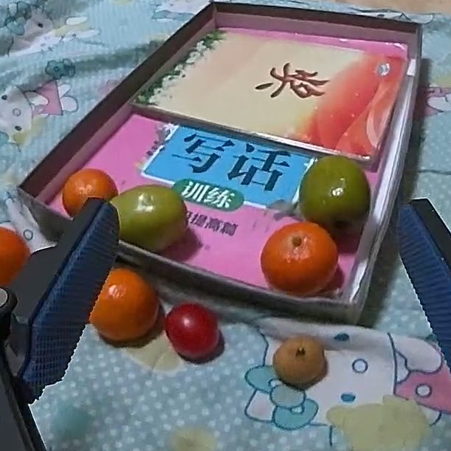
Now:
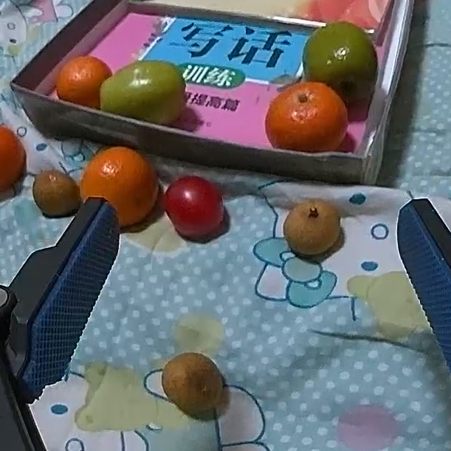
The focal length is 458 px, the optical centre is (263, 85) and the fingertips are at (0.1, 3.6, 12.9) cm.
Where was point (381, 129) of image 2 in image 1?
[369, 261]
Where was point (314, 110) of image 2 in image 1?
[307, 253]
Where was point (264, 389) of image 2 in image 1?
out of view
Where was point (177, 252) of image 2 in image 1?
[175, 372]
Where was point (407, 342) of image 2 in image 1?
out of view
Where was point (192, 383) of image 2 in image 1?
out of view
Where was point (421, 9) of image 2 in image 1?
[417, 129]
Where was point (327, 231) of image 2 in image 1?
[311, 366]
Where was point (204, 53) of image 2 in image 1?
[205, 169]
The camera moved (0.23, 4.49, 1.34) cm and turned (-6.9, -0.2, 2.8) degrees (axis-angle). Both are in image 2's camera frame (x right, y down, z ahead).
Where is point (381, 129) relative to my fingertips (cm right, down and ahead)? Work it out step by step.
Match in image 1: (369, 261)
Lens distortion: too large to triangulate
Depth by eye ≈ 20.0 cm
Right of the camera ≈ 5.3 cm
Down from the camera ≈ 2.0 cm
From the fingertips = (right, down, depth) - fingertips = (5.3, 2.0, 20.0) - (0.1, 3.6, 12.9) = (5.2, -1.6, 7.1) cm
Between the fingers? no
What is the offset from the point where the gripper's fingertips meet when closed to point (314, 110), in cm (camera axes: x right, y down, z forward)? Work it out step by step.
Match in image 1: (307, 253)
Lens distortion: too large to triangulate
Depth by eye ≈ 21.1 cm
Right of the camera = (x - centre x) * depth / focal length = (314 - 263) * 21.1 / 458 = 2.3 cm
Down from the camera = (y - centre y) * depth / focal length = (110 - 85) * 21.1 / 458 = 1.2 cm
From the fingertips = (right, down, depth) - fingertips = (2.3, 1.2, 21.1) - (0.1, 3.6, 12.9) = (2.2, -2.4, 8.2) cm
Between the fingers? no
